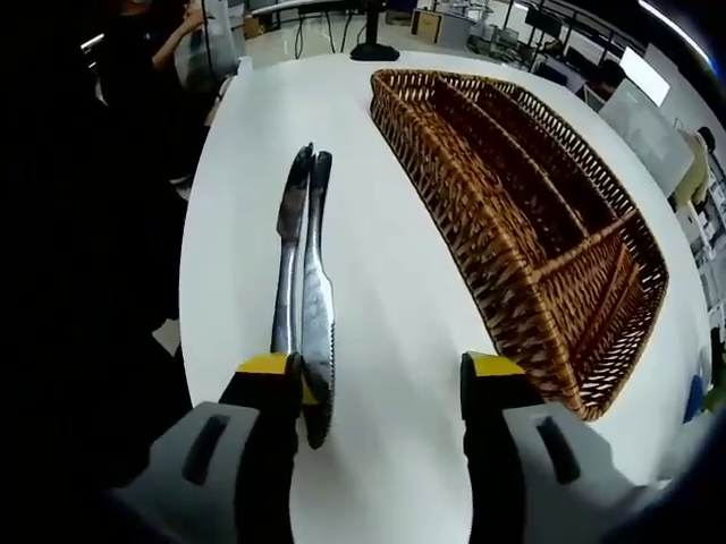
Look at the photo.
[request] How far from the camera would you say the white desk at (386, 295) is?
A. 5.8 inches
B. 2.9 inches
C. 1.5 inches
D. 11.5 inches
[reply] A
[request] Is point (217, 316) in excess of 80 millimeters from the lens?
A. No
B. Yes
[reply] B
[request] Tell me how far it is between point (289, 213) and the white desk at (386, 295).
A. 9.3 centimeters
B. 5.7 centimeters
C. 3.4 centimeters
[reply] A
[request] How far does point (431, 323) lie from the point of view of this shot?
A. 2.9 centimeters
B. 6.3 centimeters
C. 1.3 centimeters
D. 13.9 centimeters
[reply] D
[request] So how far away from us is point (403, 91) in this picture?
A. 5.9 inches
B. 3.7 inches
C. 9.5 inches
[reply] C
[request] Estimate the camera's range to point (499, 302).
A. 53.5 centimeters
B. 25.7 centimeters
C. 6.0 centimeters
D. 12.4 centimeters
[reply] D
